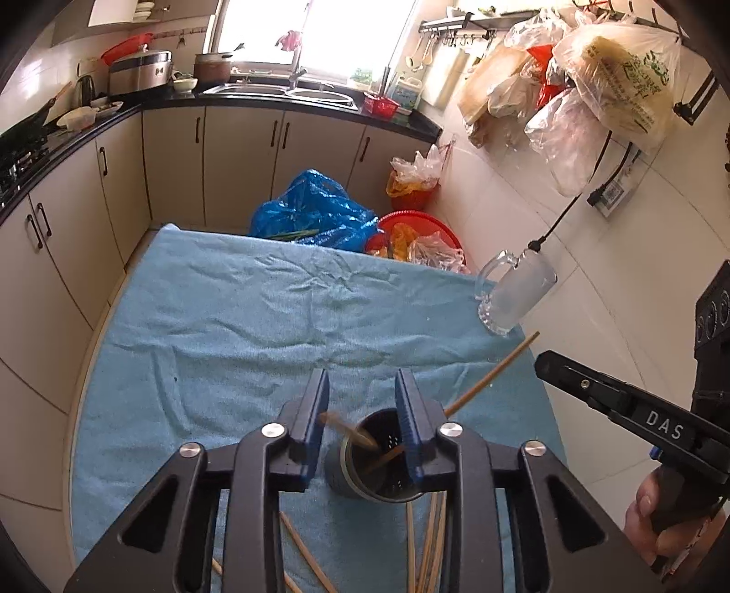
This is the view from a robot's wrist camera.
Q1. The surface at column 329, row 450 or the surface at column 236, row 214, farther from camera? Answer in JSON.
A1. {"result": "surface at column 236, row 214"}

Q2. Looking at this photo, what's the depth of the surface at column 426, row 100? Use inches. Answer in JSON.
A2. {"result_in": 46.0}

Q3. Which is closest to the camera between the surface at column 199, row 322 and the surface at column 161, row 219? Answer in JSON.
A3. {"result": "surface at column 199, row 322"}

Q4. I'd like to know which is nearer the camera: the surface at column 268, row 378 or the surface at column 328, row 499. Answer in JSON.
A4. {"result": "surface at column 328, row 499"}

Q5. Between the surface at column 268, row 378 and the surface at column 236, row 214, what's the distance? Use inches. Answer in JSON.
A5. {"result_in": 50.8}

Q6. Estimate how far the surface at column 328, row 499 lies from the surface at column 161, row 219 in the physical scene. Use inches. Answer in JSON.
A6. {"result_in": 65.1}

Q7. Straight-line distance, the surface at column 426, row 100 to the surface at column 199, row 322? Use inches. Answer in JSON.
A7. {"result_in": 58.8}

